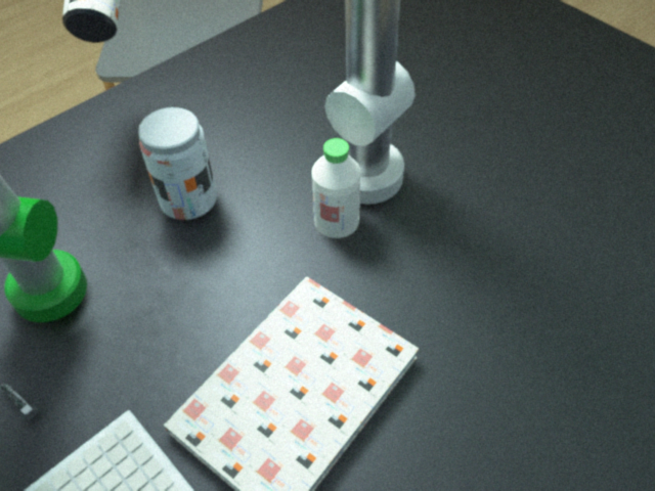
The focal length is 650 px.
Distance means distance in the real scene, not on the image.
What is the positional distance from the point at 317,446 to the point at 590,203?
20.32 inches

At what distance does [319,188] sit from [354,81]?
0.448ft

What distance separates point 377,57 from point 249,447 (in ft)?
1.49

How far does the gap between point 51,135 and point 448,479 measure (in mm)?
767

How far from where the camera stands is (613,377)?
0.75 m

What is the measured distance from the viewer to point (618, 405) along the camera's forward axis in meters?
0.73

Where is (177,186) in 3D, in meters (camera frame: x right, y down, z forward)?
(-0.194, -0.076, 0.845)

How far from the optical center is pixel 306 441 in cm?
68.8

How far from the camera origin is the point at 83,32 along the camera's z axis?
2.758 feet

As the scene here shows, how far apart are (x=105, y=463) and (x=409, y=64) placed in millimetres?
775

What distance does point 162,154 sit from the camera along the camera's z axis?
80.4cm

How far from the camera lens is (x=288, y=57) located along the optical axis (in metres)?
1.12

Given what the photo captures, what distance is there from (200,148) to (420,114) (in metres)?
0.38

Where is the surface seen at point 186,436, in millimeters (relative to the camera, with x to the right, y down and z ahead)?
(-149, 203, 693)

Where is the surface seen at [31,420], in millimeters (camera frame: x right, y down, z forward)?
(-331, 196, 730)

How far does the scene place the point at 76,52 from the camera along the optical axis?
2.59 meters

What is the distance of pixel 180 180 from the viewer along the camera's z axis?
0.84 m

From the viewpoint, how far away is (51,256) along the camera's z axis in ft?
2.54
